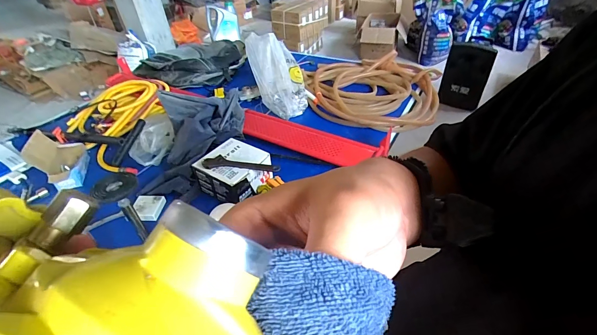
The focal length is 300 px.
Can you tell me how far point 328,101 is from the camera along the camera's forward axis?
1.490 metres

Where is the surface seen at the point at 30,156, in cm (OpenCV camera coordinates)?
(-96.4, -3.9, 108.5)

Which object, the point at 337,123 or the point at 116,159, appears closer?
the point at 116,159

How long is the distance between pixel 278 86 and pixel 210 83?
57.9 cm

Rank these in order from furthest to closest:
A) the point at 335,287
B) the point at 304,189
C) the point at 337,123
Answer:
the point at 337,123
the point at 304,189
the point at 335,287

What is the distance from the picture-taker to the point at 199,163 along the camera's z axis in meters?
0.966

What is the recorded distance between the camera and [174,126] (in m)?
1.224

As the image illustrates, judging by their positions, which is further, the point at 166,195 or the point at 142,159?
the point at 142,159

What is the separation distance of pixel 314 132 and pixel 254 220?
1.095 metres

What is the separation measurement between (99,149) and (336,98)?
1.097 m

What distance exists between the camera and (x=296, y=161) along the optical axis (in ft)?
3.692

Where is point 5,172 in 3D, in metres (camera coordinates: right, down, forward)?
(-1.196, 0.019, 1.234)

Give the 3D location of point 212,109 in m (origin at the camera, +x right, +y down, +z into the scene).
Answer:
(-0.315, -0.211, 1.106)

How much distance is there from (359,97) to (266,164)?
76.5 centimetres

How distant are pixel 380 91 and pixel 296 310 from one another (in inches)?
62.88

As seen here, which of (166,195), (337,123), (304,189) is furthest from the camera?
(337,123)

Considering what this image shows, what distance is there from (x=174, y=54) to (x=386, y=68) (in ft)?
4.365

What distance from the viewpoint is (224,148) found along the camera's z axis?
1.040m

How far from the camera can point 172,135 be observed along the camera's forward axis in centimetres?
125.3

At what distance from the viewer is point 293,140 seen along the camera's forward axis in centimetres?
118.4

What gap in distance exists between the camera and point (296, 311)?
0.279 feet

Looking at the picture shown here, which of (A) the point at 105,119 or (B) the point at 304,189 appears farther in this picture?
(A) the point at 105,119

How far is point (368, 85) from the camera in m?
1.605
